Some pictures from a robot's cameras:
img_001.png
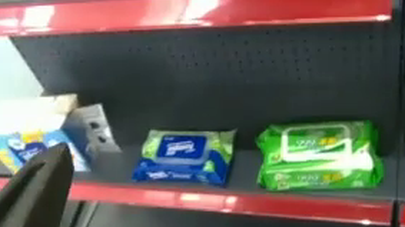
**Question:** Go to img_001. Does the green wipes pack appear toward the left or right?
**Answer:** right

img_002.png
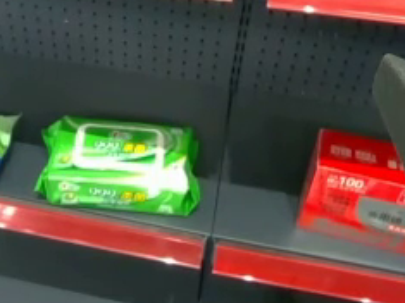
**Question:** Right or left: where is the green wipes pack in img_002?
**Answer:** left

